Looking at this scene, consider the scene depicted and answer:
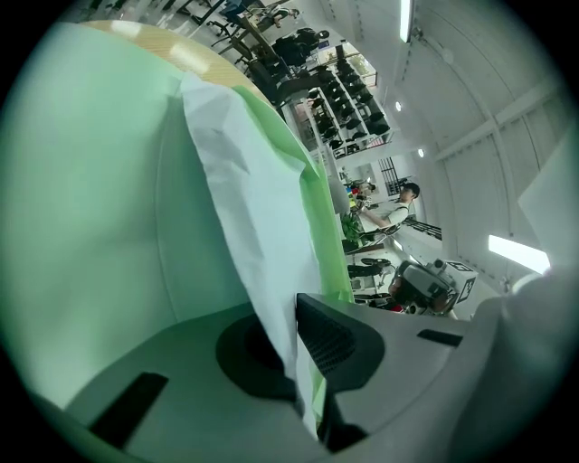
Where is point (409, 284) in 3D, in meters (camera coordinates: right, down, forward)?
(0.192, 0.090, 0.174)

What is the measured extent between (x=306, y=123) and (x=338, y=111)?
1759mm

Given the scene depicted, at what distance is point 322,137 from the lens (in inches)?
86.98

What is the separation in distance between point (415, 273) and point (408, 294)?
5.3 centimetres

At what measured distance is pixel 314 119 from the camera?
7.271 feet

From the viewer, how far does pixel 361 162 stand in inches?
93.96

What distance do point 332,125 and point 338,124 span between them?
0.115 metres

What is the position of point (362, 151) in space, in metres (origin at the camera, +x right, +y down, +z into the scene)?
(1.387, -1.535, 2.290)

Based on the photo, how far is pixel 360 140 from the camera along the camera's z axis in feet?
6.356

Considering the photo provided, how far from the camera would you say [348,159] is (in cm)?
243.2

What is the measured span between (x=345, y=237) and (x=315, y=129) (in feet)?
8.587

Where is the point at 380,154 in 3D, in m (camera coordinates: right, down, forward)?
(1.745, -1.485, 2.205)

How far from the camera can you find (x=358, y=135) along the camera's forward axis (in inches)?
74.29

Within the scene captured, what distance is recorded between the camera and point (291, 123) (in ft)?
8.270

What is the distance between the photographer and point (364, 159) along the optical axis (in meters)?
2.348

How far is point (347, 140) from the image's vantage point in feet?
6.653
